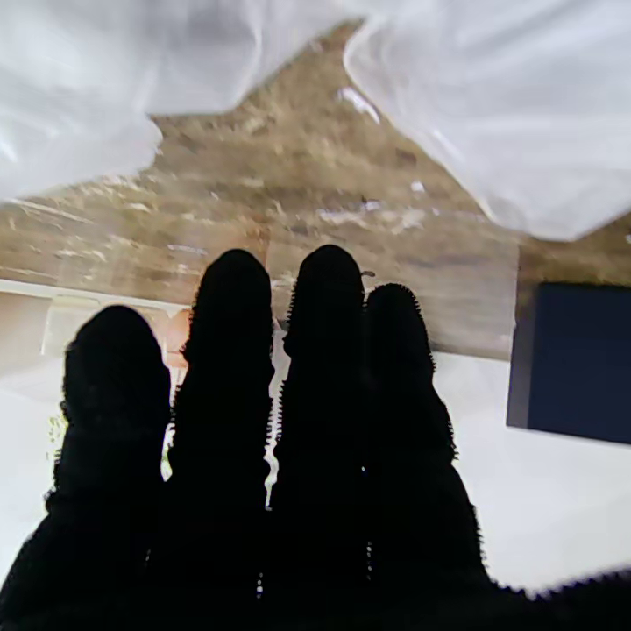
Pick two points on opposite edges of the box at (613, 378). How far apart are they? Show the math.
Real span ≈ 7.5 cm
Endpoints: (605, 440), (625, 287)
Span in the image = √((625 − 605)² + (440 − 287)²) = 154 px
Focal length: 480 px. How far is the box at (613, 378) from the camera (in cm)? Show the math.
Distance from the camera = focal length × real span ÷ span in the image = 480 × 7.5 ÷ 154 = 23.4 cm
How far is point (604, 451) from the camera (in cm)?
56.0
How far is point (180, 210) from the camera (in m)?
0.229
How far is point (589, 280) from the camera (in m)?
0.234
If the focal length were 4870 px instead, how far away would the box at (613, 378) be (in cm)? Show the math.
Distance from the camera = focal length × real span ÷ span in the image = 4870 × 7.5 ÷ 154 = 237.2 cm
